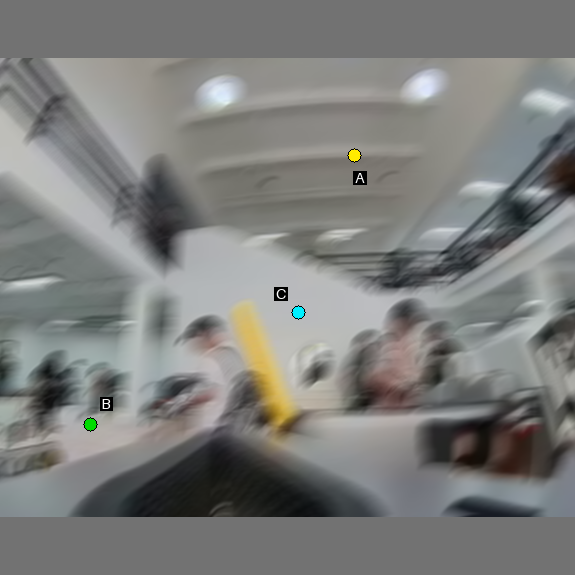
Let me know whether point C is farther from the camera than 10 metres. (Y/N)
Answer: N
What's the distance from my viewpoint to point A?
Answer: around 6.04 metres
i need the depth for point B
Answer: around 1.38 metres
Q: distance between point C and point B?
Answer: around 3.16 metres
